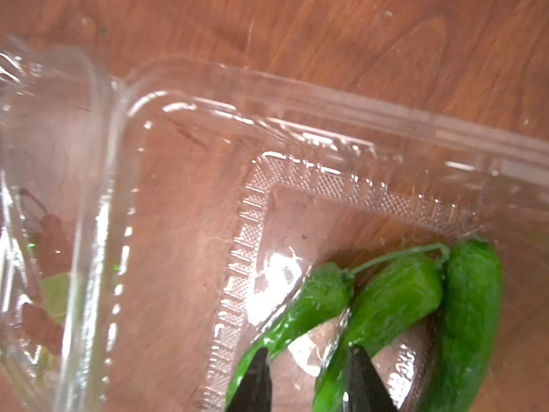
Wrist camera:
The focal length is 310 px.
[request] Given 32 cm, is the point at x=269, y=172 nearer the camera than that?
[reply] Yes
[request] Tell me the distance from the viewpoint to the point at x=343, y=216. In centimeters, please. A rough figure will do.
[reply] 12 cm
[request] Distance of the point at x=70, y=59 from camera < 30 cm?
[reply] Yes
